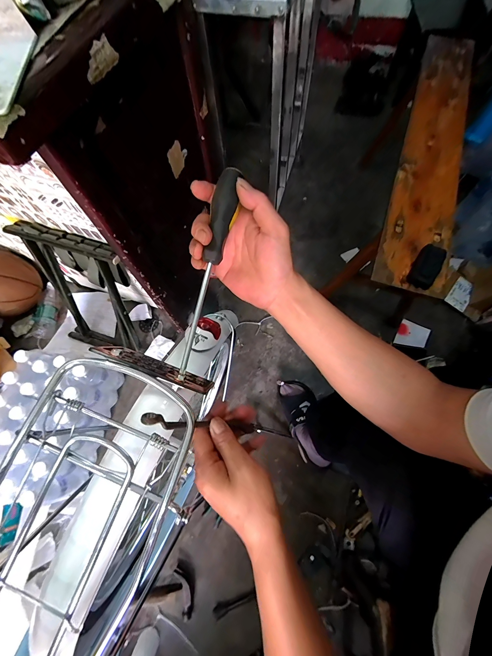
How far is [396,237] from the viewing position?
2.026 ft

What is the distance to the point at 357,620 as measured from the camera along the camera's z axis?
684 millimetres

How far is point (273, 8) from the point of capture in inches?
18.88

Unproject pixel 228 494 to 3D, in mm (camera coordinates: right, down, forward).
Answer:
(-17, 165, 258)

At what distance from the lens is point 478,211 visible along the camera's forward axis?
38.91 inches

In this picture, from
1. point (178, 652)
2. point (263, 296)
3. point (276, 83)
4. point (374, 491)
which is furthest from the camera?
point (178, 652)

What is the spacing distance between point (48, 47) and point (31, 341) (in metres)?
0.987

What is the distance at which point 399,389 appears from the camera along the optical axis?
0.298m

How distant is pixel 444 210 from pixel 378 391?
0.605 metres

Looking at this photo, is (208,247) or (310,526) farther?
(310,526)

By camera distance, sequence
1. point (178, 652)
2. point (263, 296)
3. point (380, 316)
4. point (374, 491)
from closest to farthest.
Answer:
point (263, 296) < point (374, 491) < point (178, 652) < point (380, 316)

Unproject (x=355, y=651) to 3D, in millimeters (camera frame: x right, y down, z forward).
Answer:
(264, 783, 632)

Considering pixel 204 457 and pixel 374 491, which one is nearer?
pixel 204 457

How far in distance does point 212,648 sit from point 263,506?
0.755 meters

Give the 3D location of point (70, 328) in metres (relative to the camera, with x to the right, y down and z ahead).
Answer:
(-0.653, 0.003, 0.971)

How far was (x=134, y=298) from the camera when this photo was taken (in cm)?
98.0

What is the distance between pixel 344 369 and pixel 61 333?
3.346 feet

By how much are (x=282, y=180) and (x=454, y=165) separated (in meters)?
0.538

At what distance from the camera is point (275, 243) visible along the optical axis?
0.896ft

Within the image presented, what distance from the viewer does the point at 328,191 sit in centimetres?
112.1

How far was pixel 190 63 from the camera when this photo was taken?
1.849ft

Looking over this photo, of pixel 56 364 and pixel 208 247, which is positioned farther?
pixel 56 364

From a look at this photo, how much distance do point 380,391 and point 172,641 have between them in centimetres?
88.3
